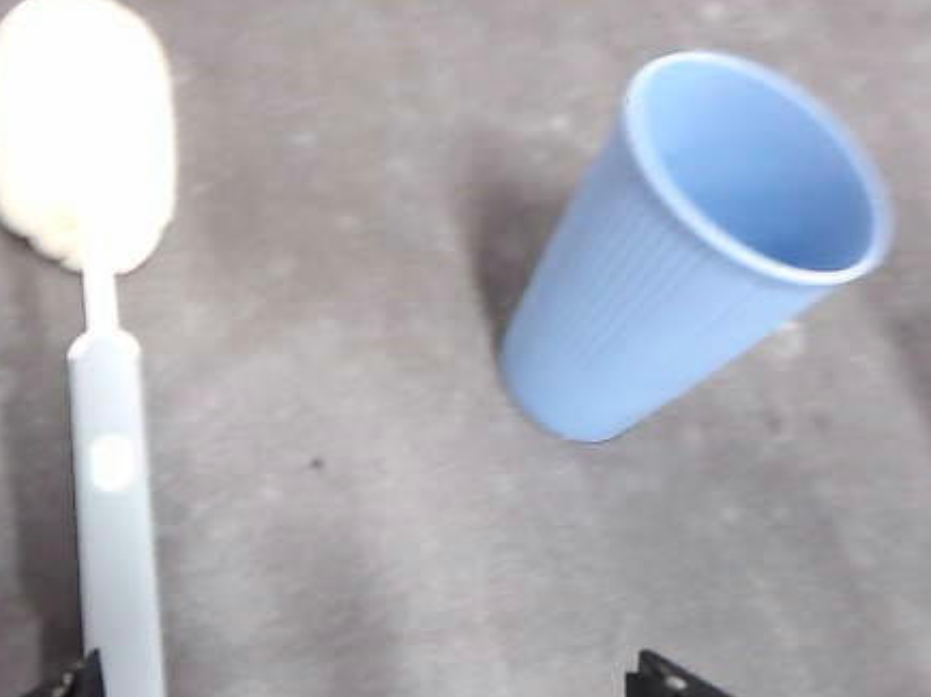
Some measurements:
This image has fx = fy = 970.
Does the cup fall inside the right half of the frame?
A. yes B. no
A. yes
In which direction, right or left, would the cup travel across the frame if it were taken away from the middle?
A. left B. right
B. right
